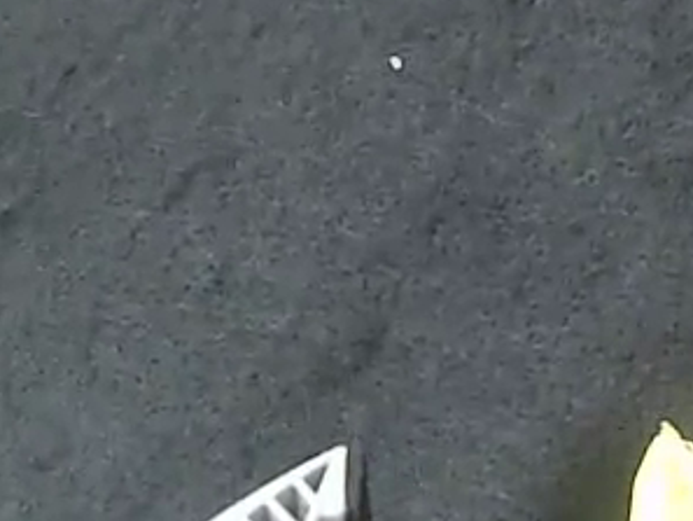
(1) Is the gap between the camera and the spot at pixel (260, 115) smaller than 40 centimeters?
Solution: yep
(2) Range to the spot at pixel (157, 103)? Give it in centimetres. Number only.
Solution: 19.0
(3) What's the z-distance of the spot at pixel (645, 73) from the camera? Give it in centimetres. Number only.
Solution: 16.4
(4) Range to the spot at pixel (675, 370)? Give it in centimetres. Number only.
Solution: 15.1
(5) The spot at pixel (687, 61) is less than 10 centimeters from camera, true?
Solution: nope
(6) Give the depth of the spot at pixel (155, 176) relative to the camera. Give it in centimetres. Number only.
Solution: 18.6
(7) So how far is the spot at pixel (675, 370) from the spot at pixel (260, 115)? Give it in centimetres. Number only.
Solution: 8.1
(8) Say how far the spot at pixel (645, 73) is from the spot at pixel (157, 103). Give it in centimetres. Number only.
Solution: 8.4
